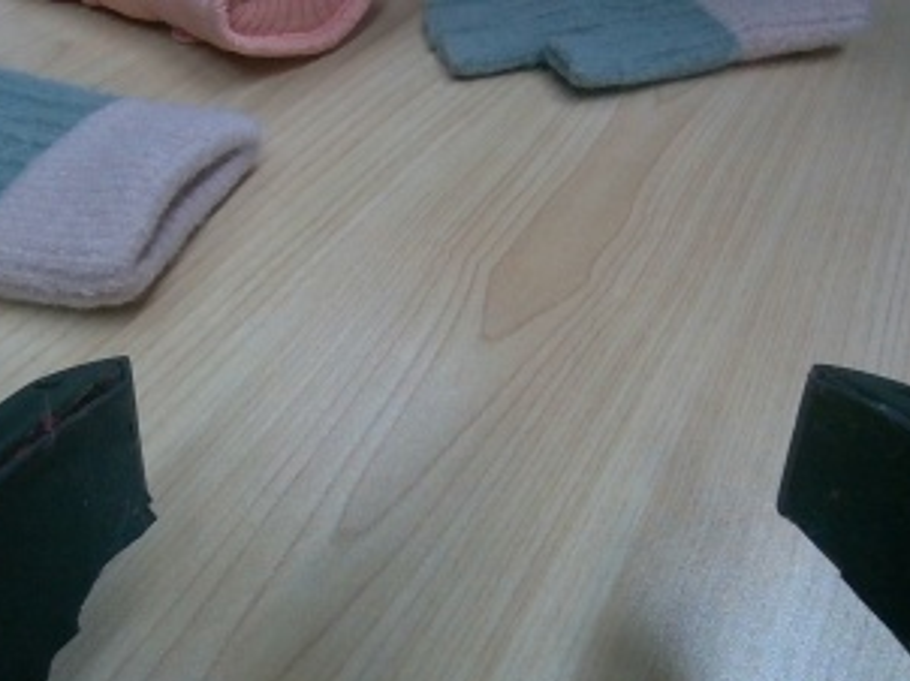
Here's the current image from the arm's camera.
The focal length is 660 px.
Width of the pale pink cuff at pixel (73,242) please. [centimetres] Roughly is fine.
8 cm
Range to the pale pink cuff at pixel (73,242), in centimetres? Roughly is fine.
16 cm
Which object lies further away from the lens, the knit glove at pixel (7,185) or the pink glove at pixel (317,31)?
the pink glove
